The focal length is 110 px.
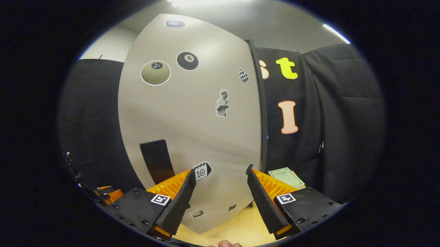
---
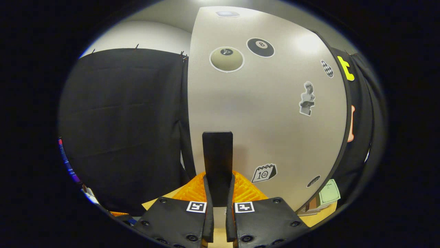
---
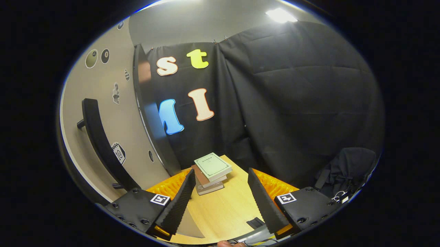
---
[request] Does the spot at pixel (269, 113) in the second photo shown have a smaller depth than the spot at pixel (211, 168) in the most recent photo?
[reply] Yes
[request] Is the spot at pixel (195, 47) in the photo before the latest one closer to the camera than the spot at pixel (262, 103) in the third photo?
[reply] Yes
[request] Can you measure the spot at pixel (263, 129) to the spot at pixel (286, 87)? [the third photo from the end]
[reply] Approx. 72.4 cm
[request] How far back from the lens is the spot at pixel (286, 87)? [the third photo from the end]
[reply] Approx. 76.7 cm
